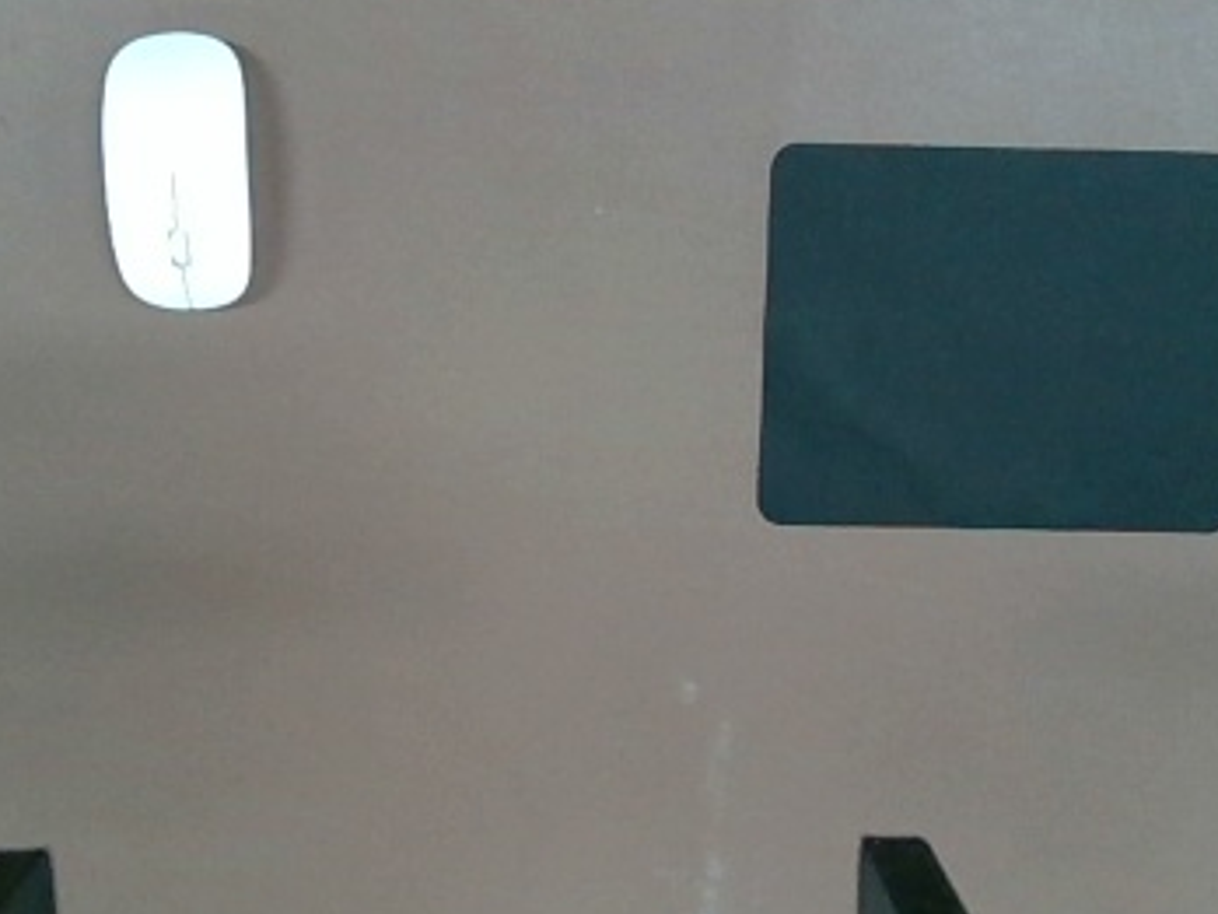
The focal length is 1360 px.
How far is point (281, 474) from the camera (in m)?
0.585
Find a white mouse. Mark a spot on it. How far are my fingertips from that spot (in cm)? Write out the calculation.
Where the fingertips would meet: pixel (464, 868), depth ≈ 16.4 cm
White mouse: pixel (176, 162), depth ≈ 55.7 cm
Forward = object depth - fingertip depth = 55.7 - 16.4 = 39.3 cm
Right of the fingertips ≈ -14.3 cm
Down from the fingertips ≈ -14.1 cm
Distance = √(forward² + right² + down²) = √(39.3² + (-14.3)² + (-14.1)²) = 44.1 cm
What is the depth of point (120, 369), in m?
0.578
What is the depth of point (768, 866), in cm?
61.2
